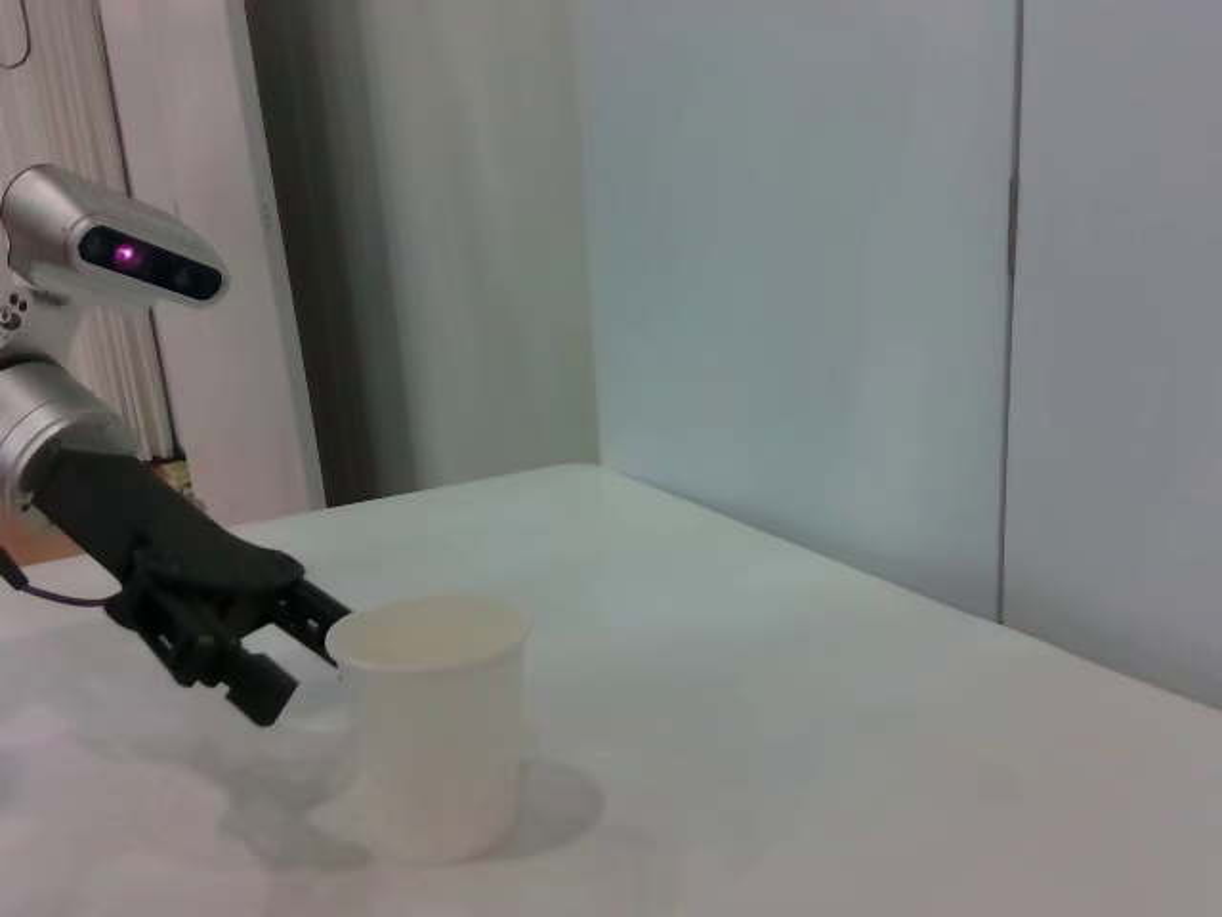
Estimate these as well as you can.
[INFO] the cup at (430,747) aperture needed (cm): 6
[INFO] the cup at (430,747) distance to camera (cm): 41
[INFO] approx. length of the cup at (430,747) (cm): 10
